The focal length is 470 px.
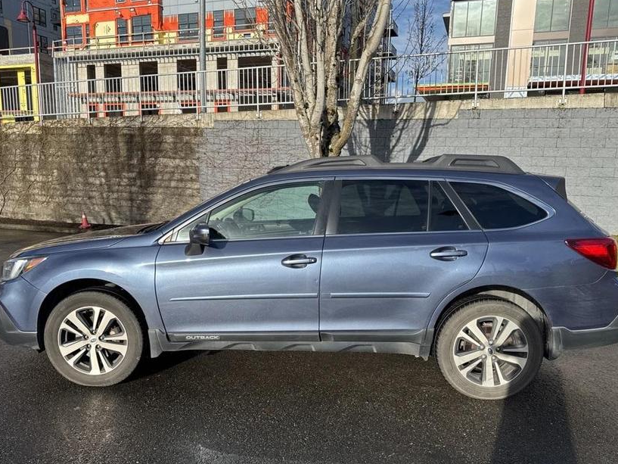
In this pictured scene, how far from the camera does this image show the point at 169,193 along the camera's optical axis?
1183cm

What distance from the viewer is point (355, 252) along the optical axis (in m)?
3.36

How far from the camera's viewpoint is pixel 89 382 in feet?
11.6

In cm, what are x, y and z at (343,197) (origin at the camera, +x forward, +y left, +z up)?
(357, -26, 26)

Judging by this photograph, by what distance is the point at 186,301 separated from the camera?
135 inches

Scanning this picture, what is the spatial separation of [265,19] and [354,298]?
655 cm

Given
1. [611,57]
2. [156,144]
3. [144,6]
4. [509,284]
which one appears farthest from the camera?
[144,6]

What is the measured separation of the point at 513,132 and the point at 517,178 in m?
6.38

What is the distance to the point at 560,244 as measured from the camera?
10.9ft

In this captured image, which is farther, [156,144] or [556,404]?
[156,144]

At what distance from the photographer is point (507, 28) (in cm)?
3102

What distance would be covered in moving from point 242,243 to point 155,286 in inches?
28.1

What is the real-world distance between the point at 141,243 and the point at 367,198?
5.72ft

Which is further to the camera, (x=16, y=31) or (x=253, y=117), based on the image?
(x=16, y=31)

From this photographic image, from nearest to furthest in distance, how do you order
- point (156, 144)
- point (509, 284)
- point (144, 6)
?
point (509, 284)
point (156, 144)
point (144, 6)

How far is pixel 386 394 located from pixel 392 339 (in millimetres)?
432

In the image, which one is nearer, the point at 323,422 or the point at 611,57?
the point at 323,422

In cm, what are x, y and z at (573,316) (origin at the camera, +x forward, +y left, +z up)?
(333, -185, -60)

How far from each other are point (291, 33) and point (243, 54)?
2073 centimetres

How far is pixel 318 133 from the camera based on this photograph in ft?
25.4

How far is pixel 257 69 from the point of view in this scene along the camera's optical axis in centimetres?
1082

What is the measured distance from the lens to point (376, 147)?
10141 millimetres

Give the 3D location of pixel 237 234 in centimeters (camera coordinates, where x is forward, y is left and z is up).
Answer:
(358, 54, -2)
